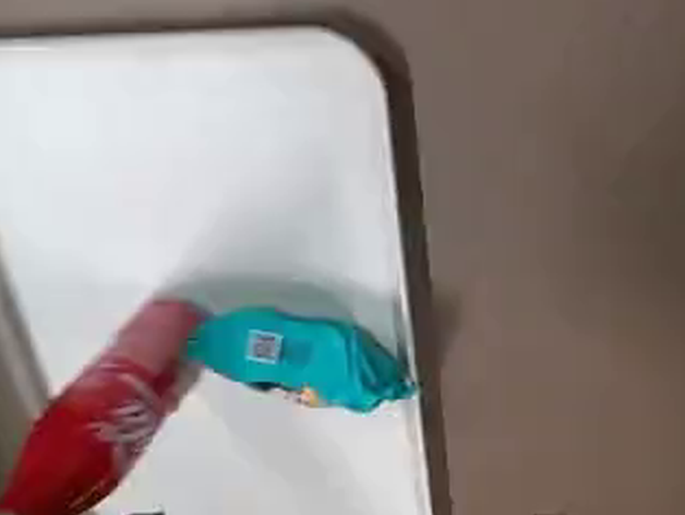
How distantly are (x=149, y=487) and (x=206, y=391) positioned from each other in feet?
0.36

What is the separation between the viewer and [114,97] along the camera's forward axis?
44.4 centimetres

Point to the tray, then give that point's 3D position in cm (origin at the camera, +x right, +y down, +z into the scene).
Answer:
(166, 156), at (-9.2, -5.4, 45.3)

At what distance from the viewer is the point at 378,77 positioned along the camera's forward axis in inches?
15.53

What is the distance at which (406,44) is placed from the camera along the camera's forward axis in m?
0.38

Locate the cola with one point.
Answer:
[75, 457]

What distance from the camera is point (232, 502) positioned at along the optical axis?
0.58m

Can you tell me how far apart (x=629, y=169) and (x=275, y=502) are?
0.33m

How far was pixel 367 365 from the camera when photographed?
449mm

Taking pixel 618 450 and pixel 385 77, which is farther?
pixel 618 450

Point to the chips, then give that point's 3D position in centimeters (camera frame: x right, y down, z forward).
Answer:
(302, 356), at (-2.1, 5.3, 45.3)

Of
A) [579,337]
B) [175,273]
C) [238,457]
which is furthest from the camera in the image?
[238,457]

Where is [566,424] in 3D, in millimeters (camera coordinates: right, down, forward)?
(125, 93, 465)

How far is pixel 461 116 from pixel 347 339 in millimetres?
134

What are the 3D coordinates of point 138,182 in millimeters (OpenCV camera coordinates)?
(-110, -41, 467)

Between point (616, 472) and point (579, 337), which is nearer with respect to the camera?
point (579, 337)

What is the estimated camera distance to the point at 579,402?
0.46m

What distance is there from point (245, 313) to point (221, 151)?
0.09 meters

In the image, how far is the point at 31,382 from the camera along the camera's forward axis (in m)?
0.58

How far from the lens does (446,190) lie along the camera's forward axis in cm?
41.5
